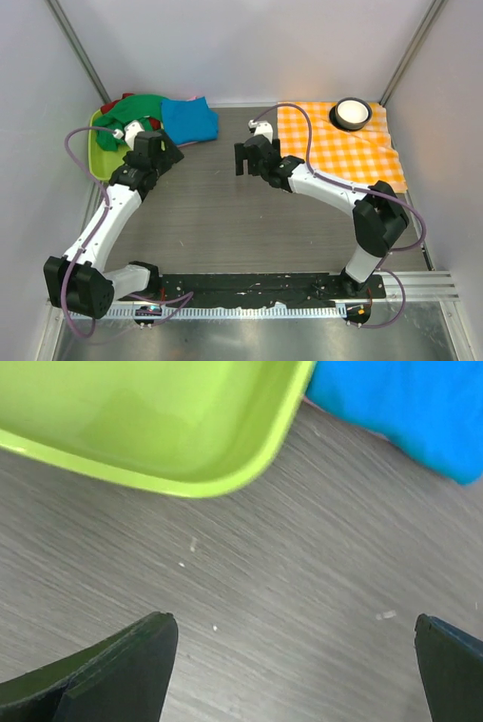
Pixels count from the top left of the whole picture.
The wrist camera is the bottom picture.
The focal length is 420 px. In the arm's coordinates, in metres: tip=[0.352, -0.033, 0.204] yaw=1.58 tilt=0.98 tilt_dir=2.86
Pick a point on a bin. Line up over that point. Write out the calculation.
Bin: at (147, 405)
Going straight down, the gripper lands at: (201, 607)
Gap right in the image ≈ -0.044 m
Gap up in the image ≈ 0.149 m
Image right, in the arm's axes = (cos(yaw), sin(yaw)) = (cos(1.58), sin(1.58)) = (-0.009, 1.000)
Image up, in the arm's axes = (-sin(yaw), cos(yaw)) = (-1.000, -0.009)
Move = gap right × image right + gap up × image up = -0.044 × (-0.009, 1.000) + 0.149 × (-1.000, -0.009) = (-0.149, -0.045) m
Goal = tip + move = (0.352, -0.033) + (-0.149, -0.045) = (0.203, -0.078) m
Length of the move = √((-0.149)² + (-0.045)²) = 0.156 m
Lined up to begin with (within 0.02 m)? 0.156 ≥ 0.02, so no
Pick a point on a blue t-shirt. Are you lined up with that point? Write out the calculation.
Blue t-shirt: at (420, 383)
Going straight down, the gripper lands at: (201, 607)
Gap right in the image ≈ 0.154 m
Gap up in the image ≈ 0.176 m
Image right, in the arm's axes = (cos(yaw), sin(yaw)) = (cos(1.58), sin(1.58)) = (-0.009, 1.000)
Image up, in the arm's axes = (-sin(yaw), cos(yaw)) = (-1.000, -0.009)
Move = gap right × image right + gap up × image up = 0.154 × (-0.009, 1.000) + 0.176 × (-1.000, -0.009) = (-0.177, 0.152) m
Goal = tip + move = (0.352, -0.033) + (-0.177, 0.152) = (0.175, 0.119) m
Length of the move = √((-0.177)² + 0.152²) = 0.233 m
Lined up (within 0.02 m)? 0.233 ≥ 0.02, so no
